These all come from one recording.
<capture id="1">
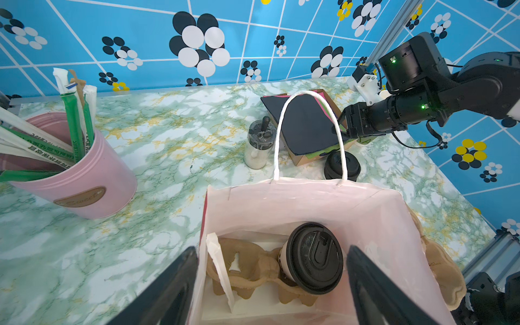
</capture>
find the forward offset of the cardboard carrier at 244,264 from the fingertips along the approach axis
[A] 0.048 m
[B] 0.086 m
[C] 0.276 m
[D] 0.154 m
D

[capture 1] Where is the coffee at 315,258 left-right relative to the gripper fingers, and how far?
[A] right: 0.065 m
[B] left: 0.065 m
A

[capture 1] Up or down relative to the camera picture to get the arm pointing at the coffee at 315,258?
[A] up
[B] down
B

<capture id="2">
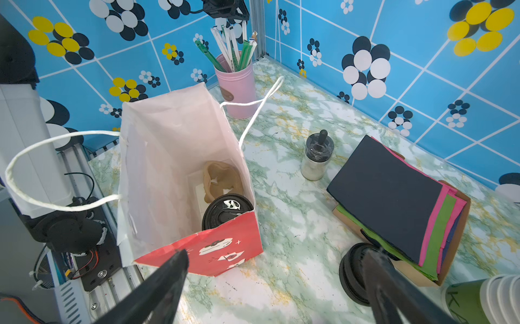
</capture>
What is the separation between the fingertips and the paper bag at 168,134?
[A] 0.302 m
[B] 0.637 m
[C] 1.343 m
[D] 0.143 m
A

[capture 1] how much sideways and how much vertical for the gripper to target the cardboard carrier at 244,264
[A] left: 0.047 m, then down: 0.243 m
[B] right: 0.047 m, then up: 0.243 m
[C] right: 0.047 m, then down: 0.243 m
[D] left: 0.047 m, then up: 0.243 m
A

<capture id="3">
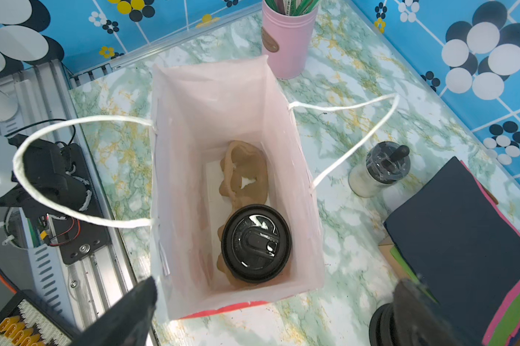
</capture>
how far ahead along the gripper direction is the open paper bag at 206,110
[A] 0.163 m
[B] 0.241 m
B

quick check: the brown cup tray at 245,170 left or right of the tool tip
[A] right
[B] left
B

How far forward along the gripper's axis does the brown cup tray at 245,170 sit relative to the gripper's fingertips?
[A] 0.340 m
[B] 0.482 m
A

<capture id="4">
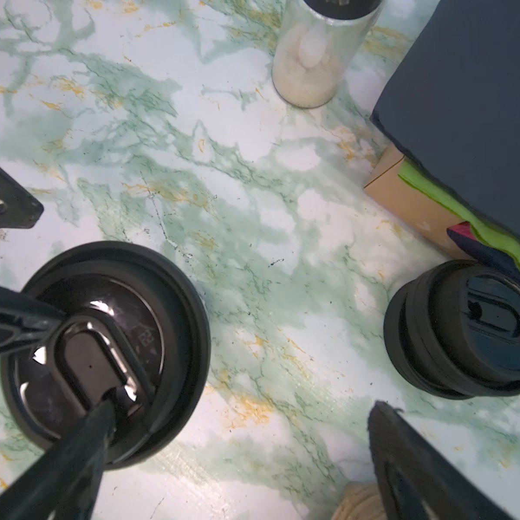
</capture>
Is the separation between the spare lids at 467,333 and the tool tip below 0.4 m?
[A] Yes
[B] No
A

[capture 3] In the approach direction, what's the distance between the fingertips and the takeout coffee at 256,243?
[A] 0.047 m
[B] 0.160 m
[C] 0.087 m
B

